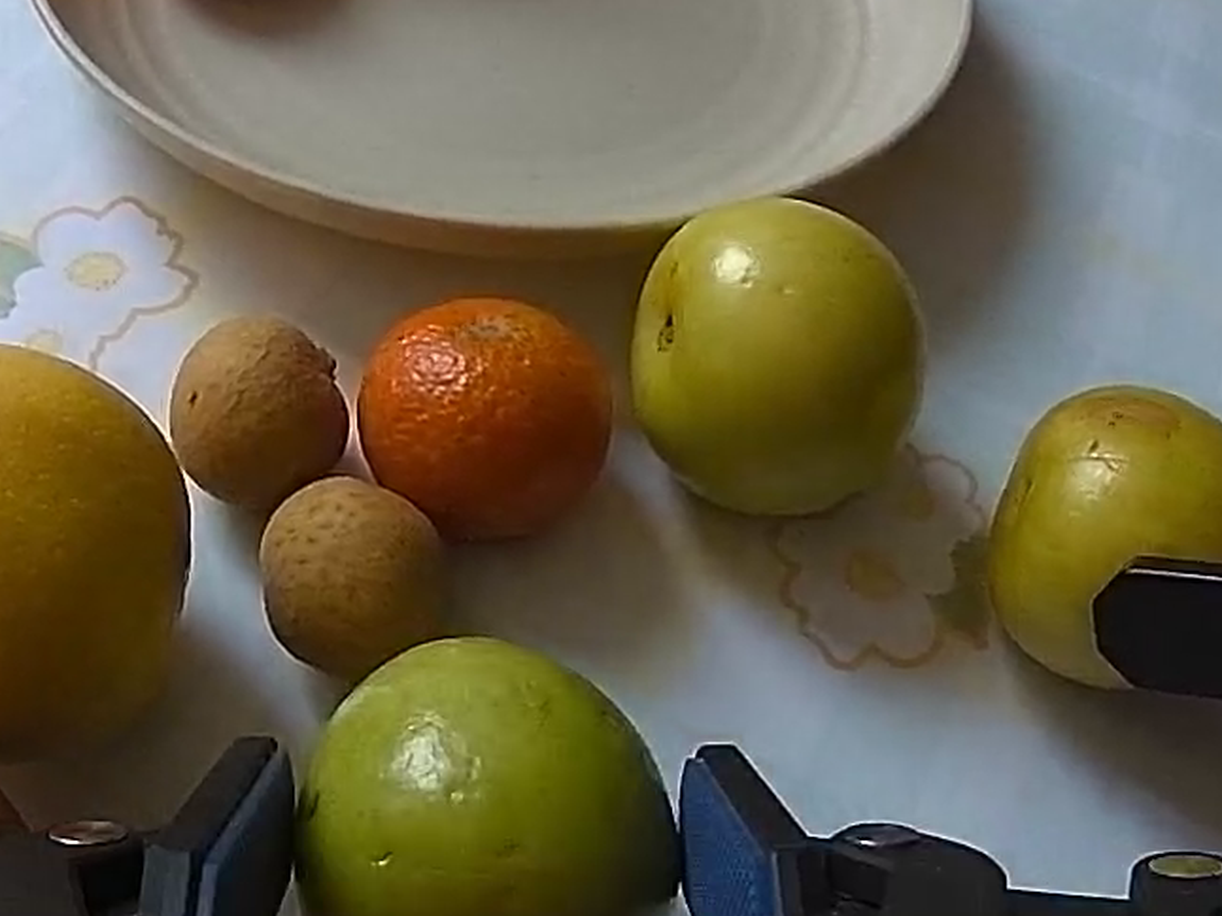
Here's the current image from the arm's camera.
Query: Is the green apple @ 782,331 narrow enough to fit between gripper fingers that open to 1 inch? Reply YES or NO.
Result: NO
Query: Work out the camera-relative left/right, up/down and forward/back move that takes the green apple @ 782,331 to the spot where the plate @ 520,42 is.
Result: Left: 1.4 inches, then up: 2.6 inches, then forward: 3.3 inches
